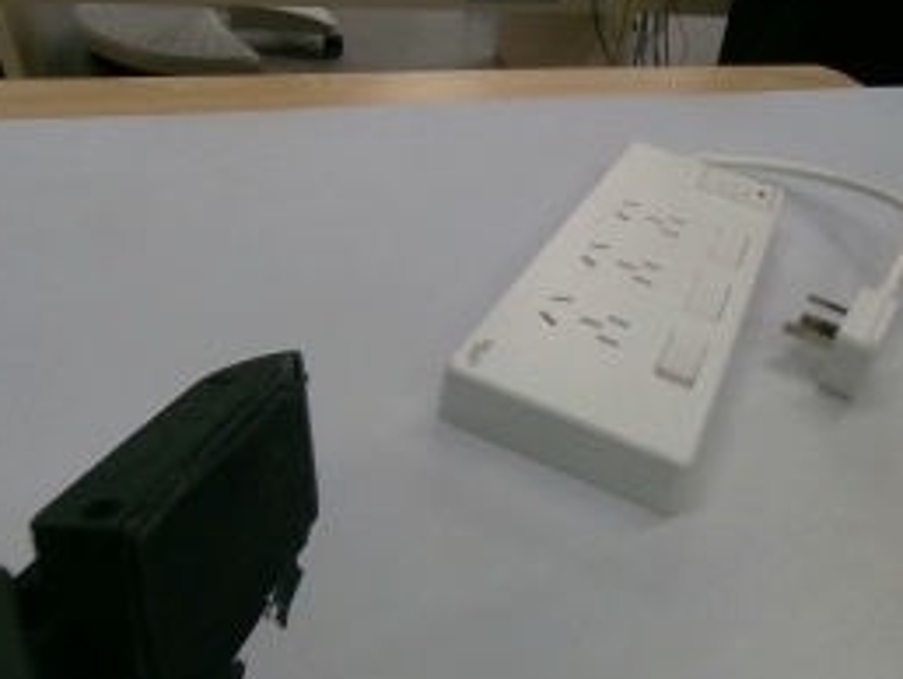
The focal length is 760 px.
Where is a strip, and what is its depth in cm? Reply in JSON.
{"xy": [607, 316], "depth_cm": 28.3}
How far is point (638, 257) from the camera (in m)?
0.32
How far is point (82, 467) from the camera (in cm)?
22.3
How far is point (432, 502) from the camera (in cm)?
23.6
